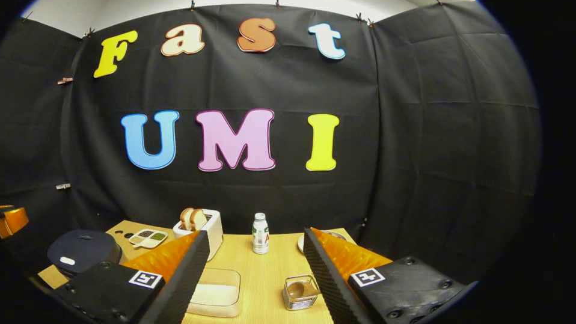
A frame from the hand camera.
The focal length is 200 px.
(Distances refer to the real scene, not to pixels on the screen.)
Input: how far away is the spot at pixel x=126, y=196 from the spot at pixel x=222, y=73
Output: 0.897 meters.
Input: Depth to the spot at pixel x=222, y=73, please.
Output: 0.802 meters.
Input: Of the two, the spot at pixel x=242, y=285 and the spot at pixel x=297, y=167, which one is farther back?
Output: The spot at pixel x=297, y=167.
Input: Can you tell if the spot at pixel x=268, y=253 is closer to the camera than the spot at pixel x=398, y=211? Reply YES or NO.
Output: YES.
